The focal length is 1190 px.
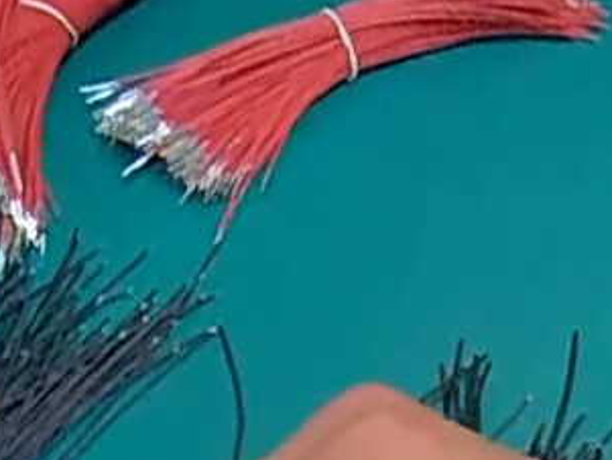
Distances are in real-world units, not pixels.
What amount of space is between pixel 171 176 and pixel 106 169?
0.085 ft

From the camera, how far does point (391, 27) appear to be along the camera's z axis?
1.750 ft

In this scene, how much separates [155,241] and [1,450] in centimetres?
10.2

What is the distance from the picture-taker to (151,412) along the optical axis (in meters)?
0.40

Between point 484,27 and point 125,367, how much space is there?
0.24 metres

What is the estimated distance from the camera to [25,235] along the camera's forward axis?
0.44m

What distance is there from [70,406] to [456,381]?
0.13 m

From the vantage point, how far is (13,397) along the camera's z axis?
395mm

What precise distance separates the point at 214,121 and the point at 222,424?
138 mm

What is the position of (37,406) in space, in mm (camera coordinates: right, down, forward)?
(-88, 58, 393)

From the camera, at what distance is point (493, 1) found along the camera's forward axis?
0.54 metres

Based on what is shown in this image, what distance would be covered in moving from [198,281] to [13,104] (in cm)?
10.1

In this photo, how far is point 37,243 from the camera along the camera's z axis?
1.439 feet

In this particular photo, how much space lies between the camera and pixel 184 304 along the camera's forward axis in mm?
425

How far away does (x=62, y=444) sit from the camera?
38.4 cm

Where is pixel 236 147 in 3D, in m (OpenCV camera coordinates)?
(-0.028, -0.033, 0.479)

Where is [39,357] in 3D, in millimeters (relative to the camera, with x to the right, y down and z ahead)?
(-90, 43, 406)

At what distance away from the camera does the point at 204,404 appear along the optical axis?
0.40 m
